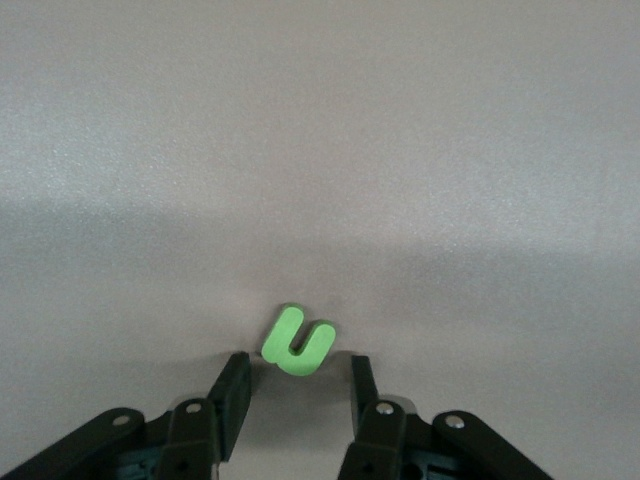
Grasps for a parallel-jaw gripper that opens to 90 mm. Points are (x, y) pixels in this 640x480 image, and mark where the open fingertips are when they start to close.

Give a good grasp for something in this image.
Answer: [[246, 311], [348, 364]]

